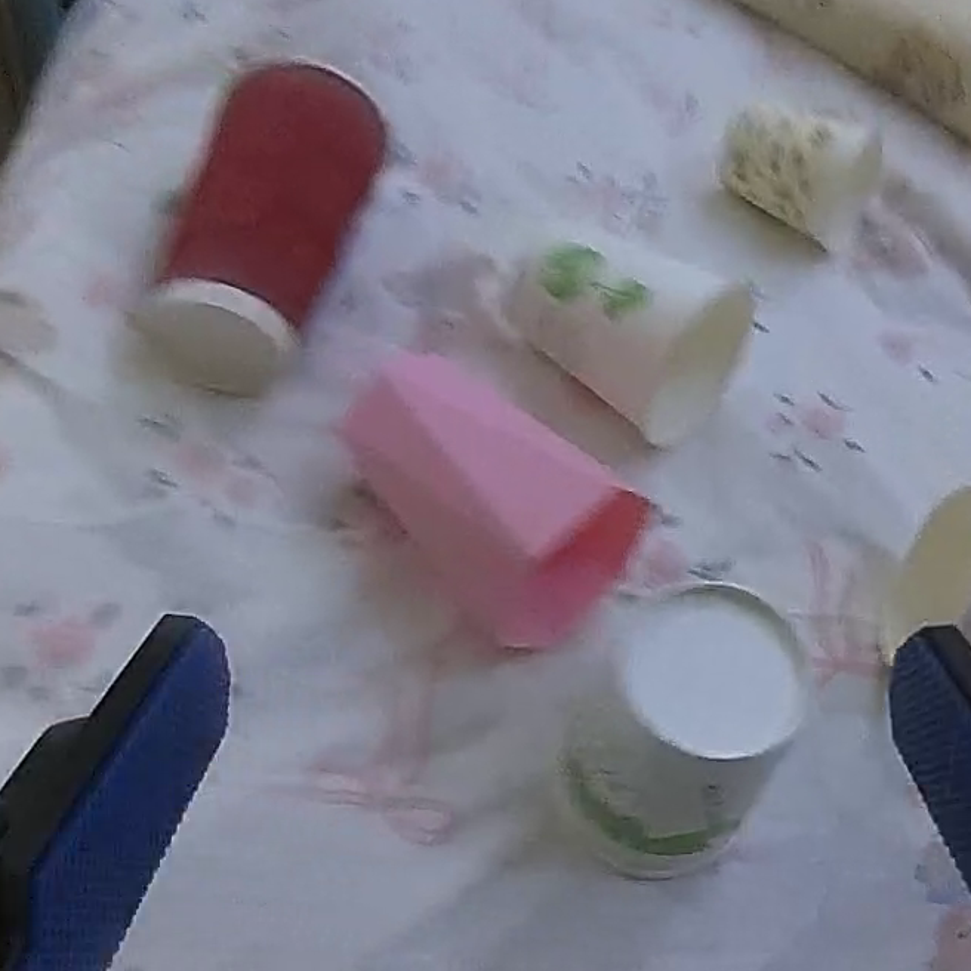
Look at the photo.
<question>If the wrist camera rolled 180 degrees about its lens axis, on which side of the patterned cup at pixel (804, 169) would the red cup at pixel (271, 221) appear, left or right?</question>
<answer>right</answer>
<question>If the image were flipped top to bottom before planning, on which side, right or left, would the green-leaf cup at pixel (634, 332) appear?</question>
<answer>right</answer>
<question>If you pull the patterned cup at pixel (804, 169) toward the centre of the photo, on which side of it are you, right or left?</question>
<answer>left</answer>
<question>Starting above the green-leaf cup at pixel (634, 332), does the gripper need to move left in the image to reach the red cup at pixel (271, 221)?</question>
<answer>yes</answer>
